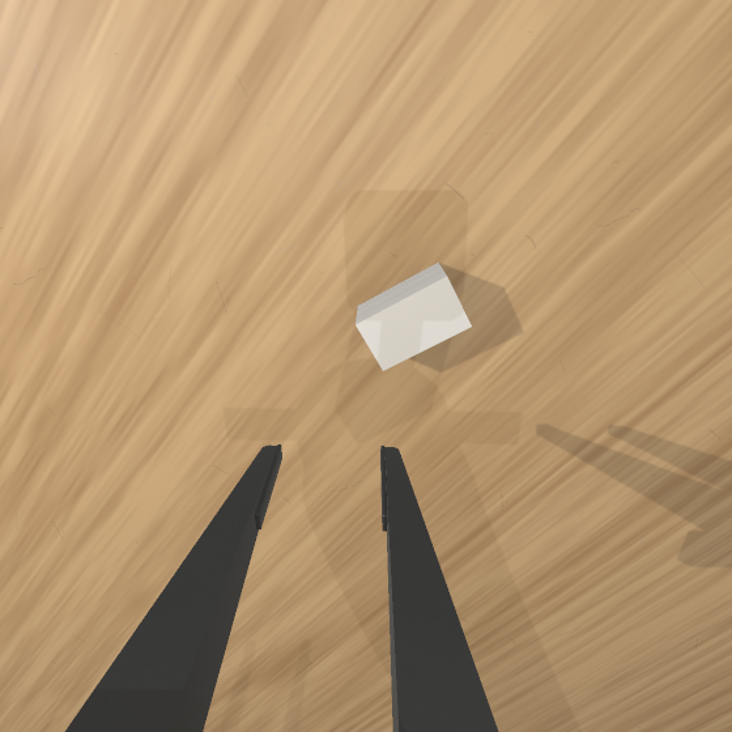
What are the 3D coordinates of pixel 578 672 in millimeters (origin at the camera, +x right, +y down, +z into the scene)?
(142, 204, 298)

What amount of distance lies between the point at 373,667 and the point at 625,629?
0.536 ft

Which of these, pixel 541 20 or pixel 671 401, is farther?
pixel 671 401

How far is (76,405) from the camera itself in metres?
0.222

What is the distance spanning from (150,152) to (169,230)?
0.030m

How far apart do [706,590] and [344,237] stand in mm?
292

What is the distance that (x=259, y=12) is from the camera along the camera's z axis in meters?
0.156

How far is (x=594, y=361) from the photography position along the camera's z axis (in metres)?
0.207

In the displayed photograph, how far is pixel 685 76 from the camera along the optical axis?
0.161m

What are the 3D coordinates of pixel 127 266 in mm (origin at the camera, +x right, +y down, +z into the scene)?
(-103, -43, 193)

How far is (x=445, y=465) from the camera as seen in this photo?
232 mm

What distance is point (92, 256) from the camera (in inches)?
7.53

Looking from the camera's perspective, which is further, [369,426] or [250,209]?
[369,426]

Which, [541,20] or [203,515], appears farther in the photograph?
[203,515]

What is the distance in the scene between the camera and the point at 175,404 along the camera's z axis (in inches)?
8.67

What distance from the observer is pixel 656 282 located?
191 mm

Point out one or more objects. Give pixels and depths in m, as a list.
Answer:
- block (411,316): 0.172 m

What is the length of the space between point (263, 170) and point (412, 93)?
0.063 meters
